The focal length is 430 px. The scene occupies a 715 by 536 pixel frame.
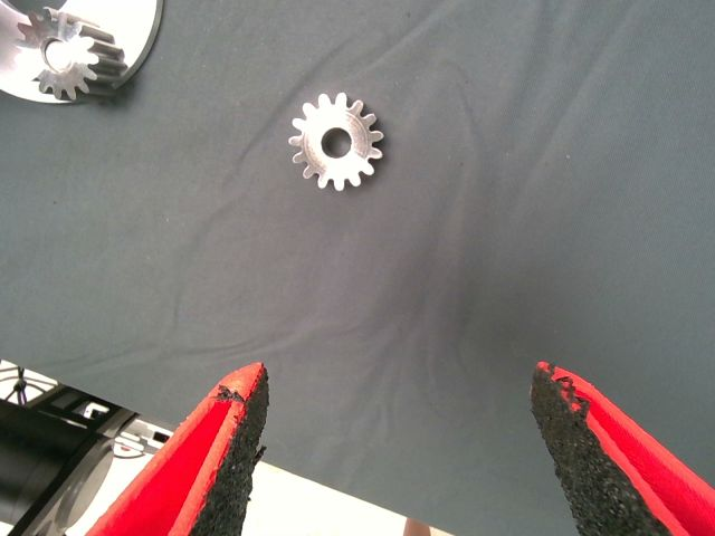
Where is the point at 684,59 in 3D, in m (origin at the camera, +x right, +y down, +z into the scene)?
(0.173, -0.110, 0.230)

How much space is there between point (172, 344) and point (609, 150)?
307 mm

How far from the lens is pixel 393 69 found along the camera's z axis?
9.34 inches

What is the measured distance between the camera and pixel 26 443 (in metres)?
0.523

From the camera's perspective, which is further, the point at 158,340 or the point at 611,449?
the point at 158,340

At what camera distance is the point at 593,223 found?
26.0 centimetres

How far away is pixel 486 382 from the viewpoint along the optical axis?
11.76 inches

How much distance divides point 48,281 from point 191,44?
0.186m

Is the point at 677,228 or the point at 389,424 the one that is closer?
the point at 677,228

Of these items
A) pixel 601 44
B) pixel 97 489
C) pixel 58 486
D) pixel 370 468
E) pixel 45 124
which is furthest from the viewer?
pixel 97 489

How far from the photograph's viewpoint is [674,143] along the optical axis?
0.243m

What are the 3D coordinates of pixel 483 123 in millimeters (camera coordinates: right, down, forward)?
(68, -79, 245)

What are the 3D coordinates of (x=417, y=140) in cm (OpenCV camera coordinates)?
(3.1, -7.1, 24.9)

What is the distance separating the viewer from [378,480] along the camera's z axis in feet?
1.086

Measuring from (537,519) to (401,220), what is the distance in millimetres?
266

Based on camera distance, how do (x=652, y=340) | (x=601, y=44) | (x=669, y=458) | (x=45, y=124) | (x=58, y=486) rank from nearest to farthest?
(x=669, y=458) → (x=601, y=44) → (x=45, y=124) → (x=652, y=340) → (x=58, y=486)

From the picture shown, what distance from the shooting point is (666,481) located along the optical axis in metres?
0.062

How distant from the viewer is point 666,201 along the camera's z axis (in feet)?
0.833

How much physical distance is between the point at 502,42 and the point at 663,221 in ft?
0.475

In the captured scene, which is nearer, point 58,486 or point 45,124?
point 45,124

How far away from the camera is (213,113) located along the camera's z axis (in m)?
0.249

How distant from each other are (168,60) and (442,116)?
0.159 metres

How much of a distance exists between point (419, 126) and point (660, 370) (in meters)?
0.231
